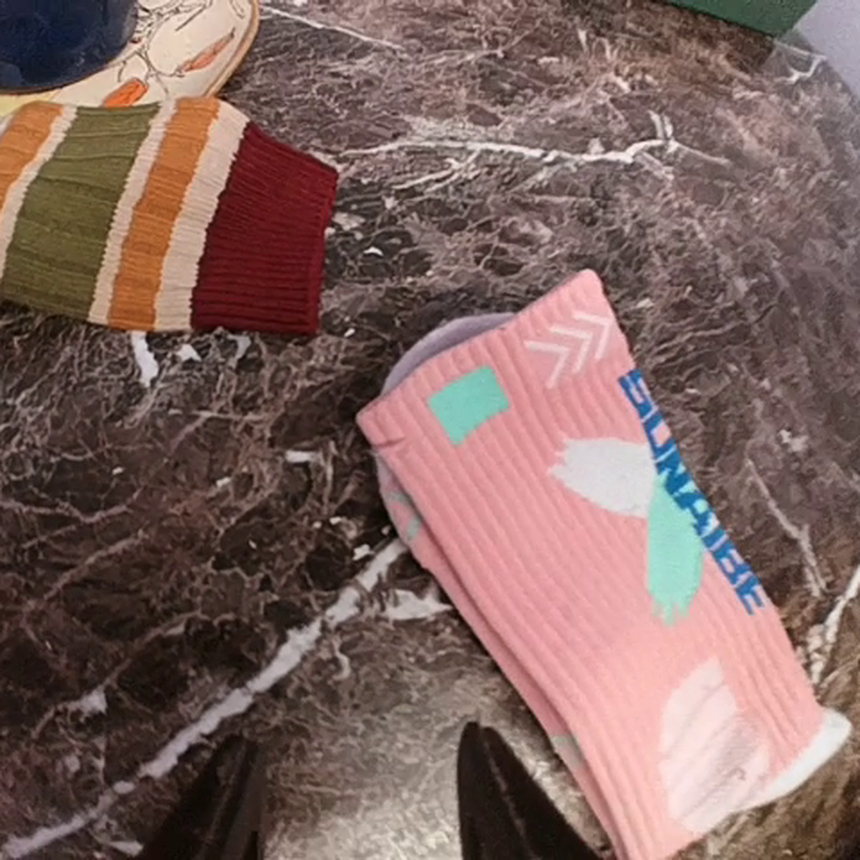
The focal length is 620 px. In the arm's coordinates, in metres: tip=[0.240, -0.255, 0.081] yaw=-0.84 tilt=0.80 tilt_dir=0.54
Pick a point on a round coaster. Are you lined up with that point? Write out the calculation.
Round coaster: pixel (187, 49)
Where the gripper would land, going straight down: (309, 714)
Offset right in the picture ≈ -0.059 m
Offset up in the picture ≈ 0.249 m
Picture right, in the arm's axes = (cos(yaw), sin(yaw)) = (cos(-0.84), sin(-0.84)) = (0.667, -0.745)
Picture up, in the arm's axes = (-sin(yaw), cos(yaw)) = (0.745, 0.667)
Move = offset right * picture right + offset up * picture up = -0.059 * (0.667, -0.745) + 0.249 * (0.745, 0.667) = (0.146, 0.210) m
Target = tip + move = (0.240, -0.255) + (0.146, 0.210) = (0.386, -0.045) m
Distance to move = sqrt(0.146^2 + 0.210^2) = 0.256 m
Lined up (within 0.02 m)? 0.256 >= 0.02, so no
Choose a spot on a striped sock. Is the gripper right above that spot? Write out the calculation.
Striped sock: pixel (167, 215)
Where the gripper would land, going straight down: (309, 714)
Offset right in the picture ≈ -0.049 m
Offset up in the picture ≈ 0.147 m
Picture right, in the arm's axes = (cos(yaw), sin(yaw)) = (cos(-0.84), sin(-0.84)) = (0.667, -0.745)
Picture up, in the arm's axes = (-sin(yaw), cos(yaw)) = (0.745, 0.667)
Move = offset right * picture right + offset up * picture up = -0.049 * (0.667, -0.745) + 0.147 * (0.745, 0.667) = (0.077, 0.135) m
Target = tip + move = (0.240, -0.255) + (0.077, 0.135) = (0.317, -0.120) m
Distance to move = sqrt(0.077^2 + 0.135^2) = 0.155 m
Lined up (within 0.02 m)? 0.155 >= 0.02, so no
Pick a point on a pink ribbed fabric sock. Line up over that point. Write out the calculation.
Pink ribbed fabric sock: pixel (540, 491)
Where the gripper would land, going straight down: (309, 714)
Offset right in the picture ≈ 0.063 m
Offset up in the picture ≈ 0.060 m
Picture right, in the arm's axes = (cos(yaw), sin(yaw)) = (cos(-0.84), sin(-0.84)) = (0.667, -0.745)
Picture up, in the arm's axes = (-sin(yaw), cos(yaw)) = (0.745, 0.667)
Move = offset right * picture right + offset up * picture up = 0.063 * (0.667, -0.745) + 0.060 * (0.745, 0.667) = (0.087, -0.007) m
Target = tip + move = (0.240, -0.255) + (0.087, -0.007) = (0.327, -0.262) m
Distance to move = sqrt(0.087^2 + (-0.007)^2) = 0.087 m
Lined up before moving (within 0.02 m)? 0.087 >= 0.02, so no
